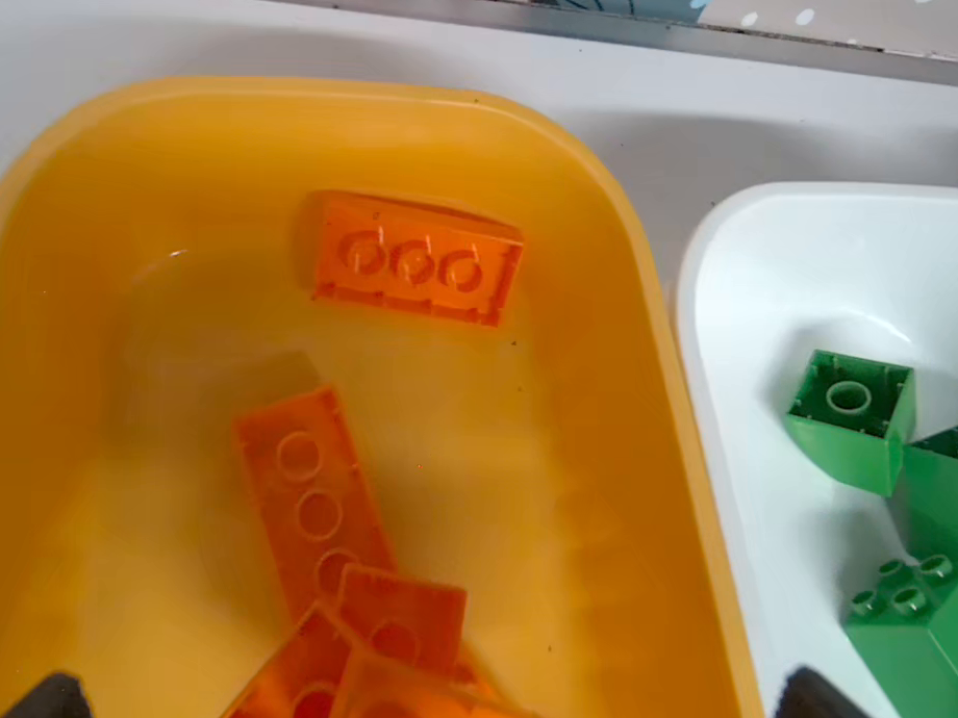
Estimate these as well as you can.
**If the orange brick near (413,257) were pushed straight toward the green brick near (941,639), which way would it move from the camera's view, right or left?**
Right

**If the image were wrongly displayed as its mirror image, which way would one look from the green brick near (941,639) to find the orange brick near (413,257), right or left?**
Right

**If a banner gradually covered the image from the bottom up, which of the green brick near (941,639) or the orange brick near (413,257) would be hidden first?**
The green brick

**Which of the orange brick near (413,257) or the green brick near (941,639) would a wiper moving downward from the image's top border reach sooner?**
The orange brick

